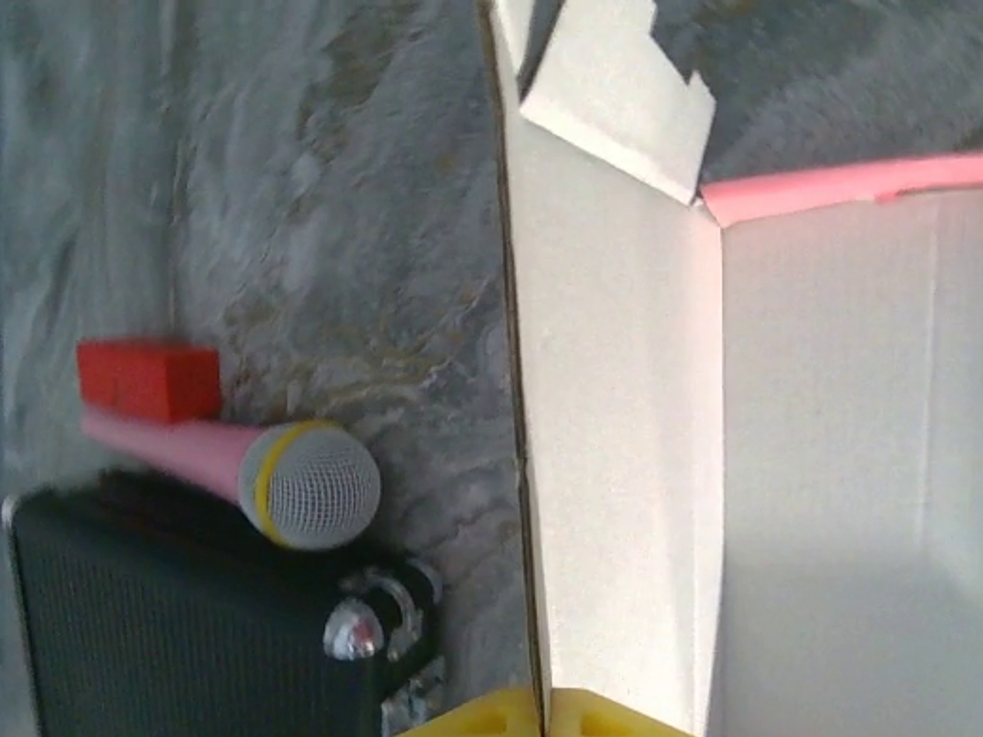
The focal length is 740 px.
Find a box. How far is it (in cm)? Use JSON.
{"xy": [821, 401], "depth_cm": 22.7}
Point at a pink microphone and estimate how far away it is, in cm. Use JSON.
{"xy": [301, 480], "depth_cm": 27.9}
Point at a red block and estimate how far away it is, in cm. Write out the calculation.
Position in the image: (140, 378)
Edge pixels: (80, 380), (220, 380)
Span in the image = 220 - 80 = 140 px
Real span ≈ 6.6 cm
Depth = focal length * real span / span in the image = 740 * 6.6 / 140 = 34.9 cm
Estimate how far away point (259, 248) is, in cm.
31.6
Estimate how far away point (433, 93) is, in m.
0.265
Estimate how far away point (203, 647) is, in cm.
29.3
